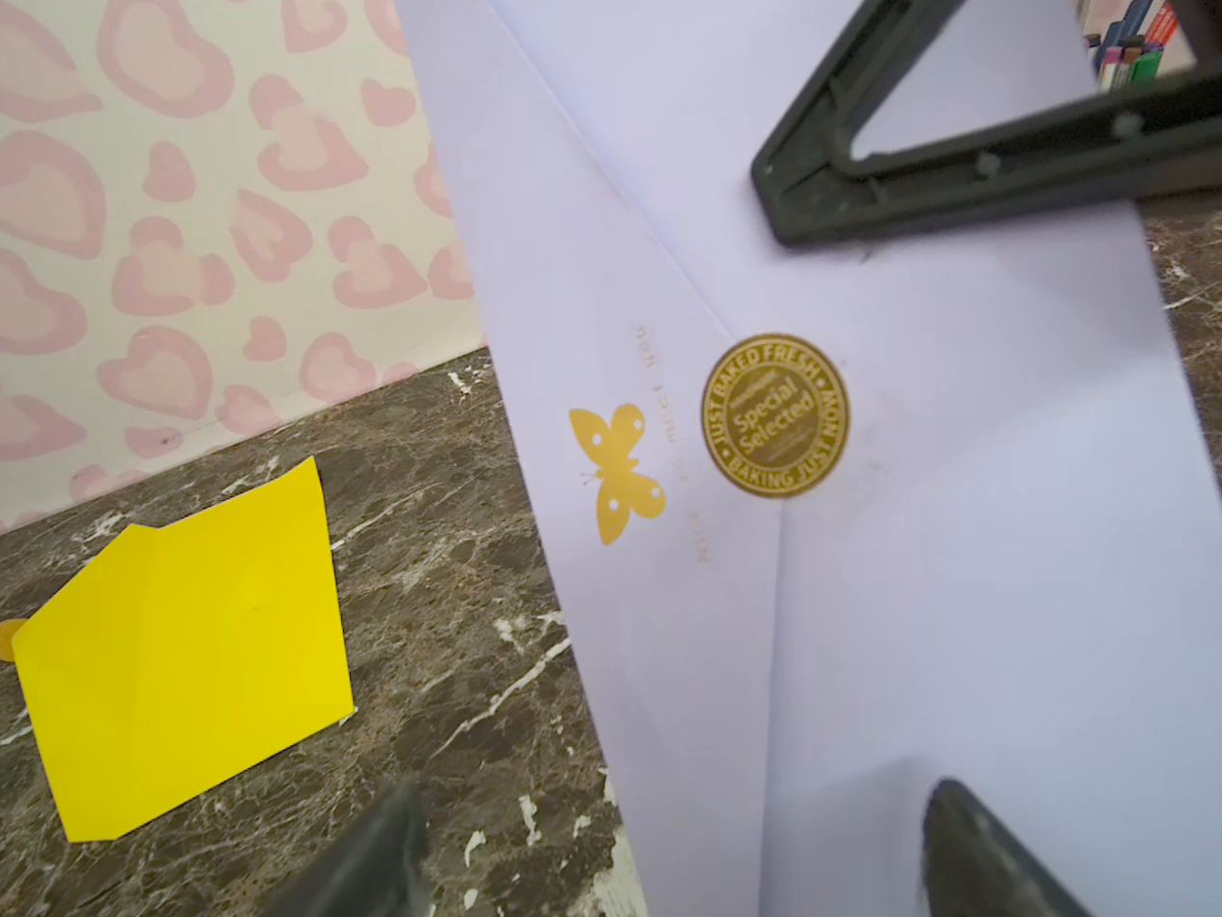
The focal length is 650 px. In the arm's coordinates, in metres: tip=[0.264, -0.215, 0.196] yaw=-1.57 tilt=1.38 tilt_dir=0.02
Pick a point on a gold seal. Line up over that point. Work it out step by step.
Gold seal: at (774, 402)
Going straight down, the gripper lands at: (684, 904)
Error right in the image ≈ 0.021 m
Error up in the image ≈ 0.044 m
Image right, in the arm's axes = (cos(yaw), sin(yaw)) = (cos(-1.57), sin(-1.57)) = (0.001, -1.000)
Image up, in the arm's axes = (-sin(yaw), cos(yaw)) = (1.000, 0.001)
Move = error right × image right + error up × image up = 0.021 × (0.001, -1.000) + 0.044 × (1.000, 0.001) = (0.044, -0.021) m
Target = tip + move = (0.264, -0.215) + (0.044, -0.021) = (0.308, -0.236) m
Length of the move = √(0.044² + (-0.021)²) = 0.049 m
Lined up before moving (within 0.02 m)? 0.049 ≥ 0.02, so no
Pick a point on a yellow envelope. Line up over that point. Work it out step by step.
Yellow envelope: at (181, 660)
Going straight down, the gripper lands at: (684, 904)
Error right in the image ≈ -0.291 m
Error up in the image ≈ 0.176 m
Image right, in the arm's axes = (cos(yaw), sin(yaw)) = (cos(-1.57), sin(-1.57)) = (0.001, -1.000)
Image up, in the arm's axes = (-sin(yaw), cos(yaw)) = (1.000, 0.001)
Move = error right × image right + error up × image up = -0.291 × (0.001, -1.000) + 0.176 × (1.000, 0.001) = (0.176, 0.291) m
Target = tip + move = (0.264, -0.215) + (0.176, 0.291) = (0.440, 0.076) m
Length of the move = √(0.176² + 0.291²) = 0.340 m
Lined up before moving (within 0.02 m)? 0.340 ≥ 0.02, so no
